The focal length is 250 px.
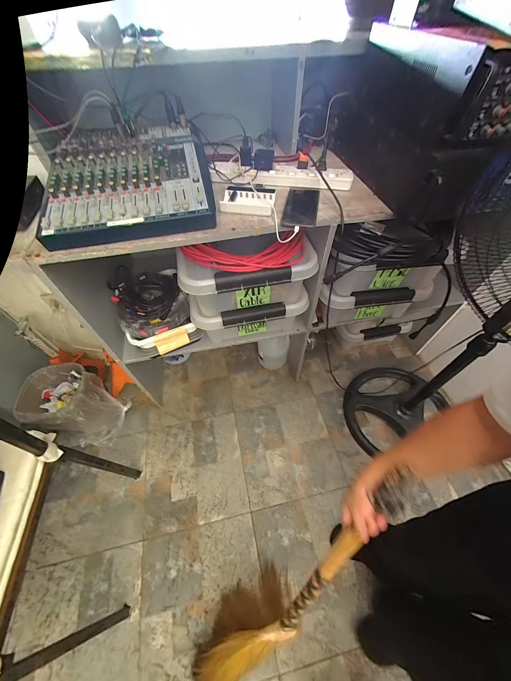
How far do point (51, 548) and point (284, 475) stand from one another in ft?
3.006

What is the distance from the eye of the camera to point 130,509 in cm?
99.3

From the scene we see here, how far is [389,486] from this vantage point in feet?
1.264

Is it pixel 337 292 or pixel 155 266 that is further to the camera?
pixel 155 266

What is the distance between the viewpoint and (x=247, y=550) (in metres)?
0.907

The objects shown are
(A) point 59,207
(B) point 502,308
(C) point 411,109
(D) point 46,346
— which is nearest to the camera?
(C) point 411,109

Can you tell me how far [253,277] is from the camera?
650 mm

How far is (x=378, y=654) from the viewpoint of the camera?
746mm

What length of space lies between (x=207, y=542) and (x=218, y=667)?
0.991 ft

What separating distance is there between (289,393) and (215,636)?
2.878 feet

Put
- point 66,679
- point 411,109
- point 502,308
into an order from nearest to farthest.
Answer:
point 411,109 → point 502,308 → point 66,679

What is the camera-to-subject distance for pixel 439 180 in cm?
47.9

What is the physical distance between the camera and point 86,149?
0.627 metres

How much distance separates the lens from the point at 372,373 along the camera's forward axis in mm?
1327

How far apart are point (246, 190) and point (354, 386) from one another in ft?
3.421

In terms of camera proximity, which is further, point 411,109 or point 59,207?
point 59,207

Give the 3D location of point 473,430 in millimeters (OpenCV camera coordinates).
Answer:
(291, 121, 333)

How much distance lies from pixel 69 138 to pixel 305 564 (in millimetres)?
1476

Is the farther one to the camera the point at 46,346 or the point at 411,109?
the point at 46,346

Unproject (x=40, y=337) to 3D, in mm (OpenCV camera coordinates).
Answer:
(-894, -14, 1038)

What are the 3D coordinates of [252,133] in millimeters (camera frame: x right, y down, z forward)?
(-11, -711, 859)

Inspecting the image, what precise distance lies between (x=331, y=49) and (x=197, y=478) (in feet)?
4.700

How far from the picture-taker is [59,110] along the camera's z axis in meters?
0.617
